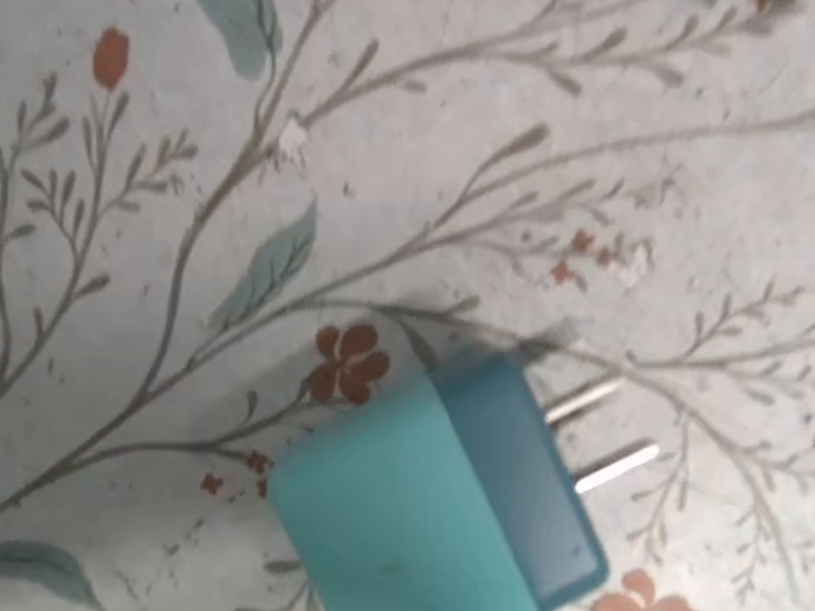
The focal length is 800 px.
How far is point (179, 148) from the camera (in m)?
0.146
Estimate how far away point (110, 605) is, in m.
0.160
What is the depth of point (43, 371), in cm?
15.3
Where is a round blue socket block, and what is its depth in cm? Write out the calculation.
Position in the image: (429, 509)
Edges: (312, 581), (560, 457)
Span in pixels = sqrt((560 - 312)**2 + (581 - 457)**2) = 277 px
Actual span ~ 4.4 cm
Depth = focal length * actual span / span in pixels = 800 * 4.4 / 277 = 12.7 cm
